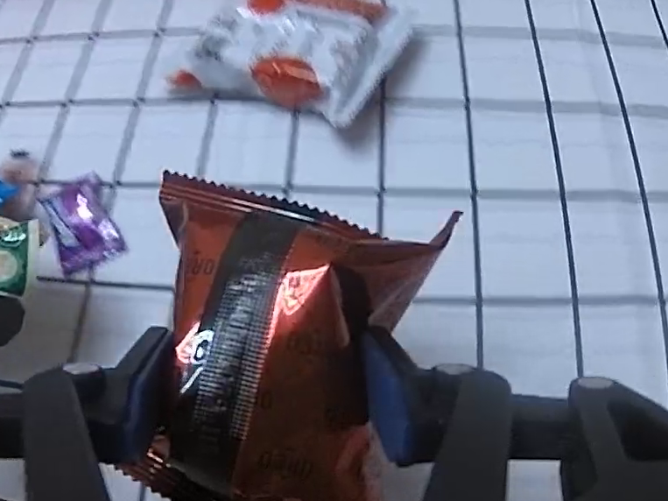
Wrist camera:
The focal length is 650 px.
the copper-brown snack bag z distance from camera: 11.8 cm
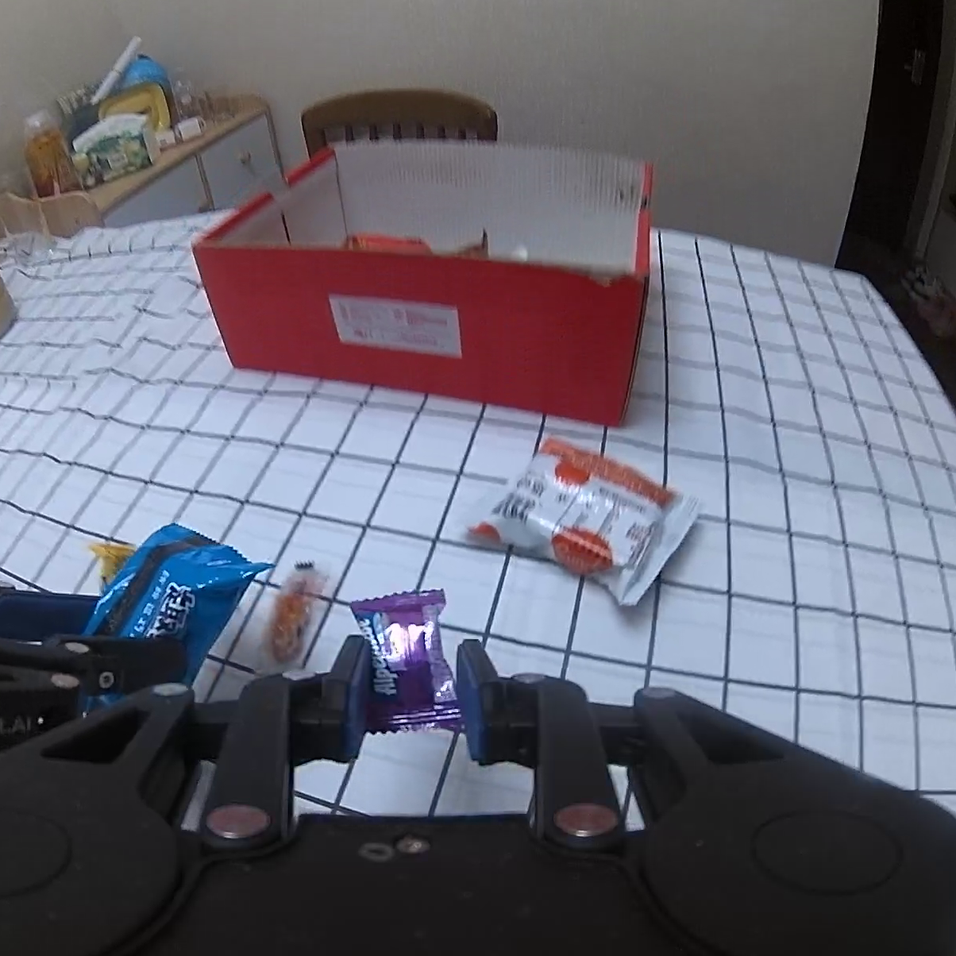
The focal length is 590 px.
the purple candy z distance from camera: 14.1 cm
